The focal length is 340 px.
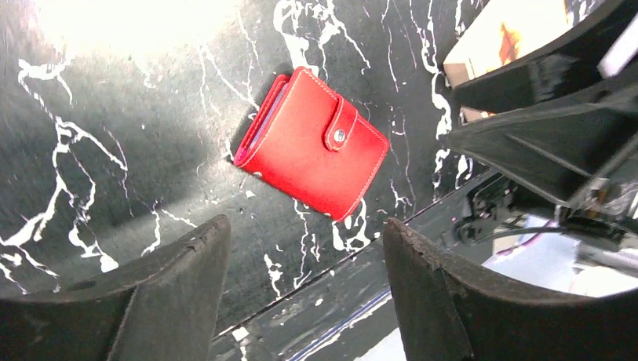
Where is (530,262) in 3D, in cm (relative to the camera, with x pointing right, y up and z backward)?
(34.3, -13.3, -55.1)

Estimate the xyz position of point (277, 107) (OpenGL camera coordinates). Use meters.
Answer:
(-0.027, 0.047, -0.221)

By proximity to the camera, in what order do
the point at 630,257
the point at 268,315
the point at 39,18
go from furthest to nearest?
the point at 630,257, the point at 268,315, the point at 39,18

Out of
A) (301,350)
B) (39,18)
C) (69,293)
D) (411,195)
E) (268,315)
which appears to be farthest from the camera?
(411,195)

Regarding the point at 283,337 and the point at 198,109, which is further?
the point at 283,337

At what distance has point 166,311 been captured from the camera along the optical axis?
84 mm

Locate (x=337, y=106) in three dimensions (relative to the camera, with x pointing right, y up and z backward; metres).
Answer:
(0.013, 0.053, -0.245)

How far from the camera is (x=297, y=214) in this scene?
270 mm

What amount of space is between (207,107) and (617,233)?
404mm

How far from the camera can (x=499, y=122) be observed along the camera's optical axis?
0.650 feet

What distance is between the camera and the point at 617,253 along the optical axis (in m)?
0.64

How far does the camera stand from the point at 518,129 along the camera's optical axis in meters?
0.20

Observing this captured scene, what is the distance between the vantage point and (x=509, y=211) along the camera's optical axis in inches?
17.37

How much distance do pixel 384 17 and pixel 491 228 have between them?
297 mm

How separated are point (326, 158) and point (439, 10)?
181mm

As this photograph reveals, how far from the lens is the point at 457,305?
7.5 centimetres

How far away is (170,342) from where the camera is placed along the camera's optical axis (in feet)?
0.28

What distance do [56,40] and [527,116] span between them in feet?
0.82

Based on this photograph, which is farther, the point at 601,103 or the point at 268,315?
the point at 268,315

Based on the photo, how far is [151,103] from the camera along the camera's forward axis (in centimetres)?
19.3

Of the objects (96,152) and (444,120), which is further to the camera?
(444,120)

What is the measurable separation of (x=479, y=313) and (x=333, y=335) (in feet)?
0.94

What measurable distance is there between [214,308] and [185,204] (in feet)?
0.35
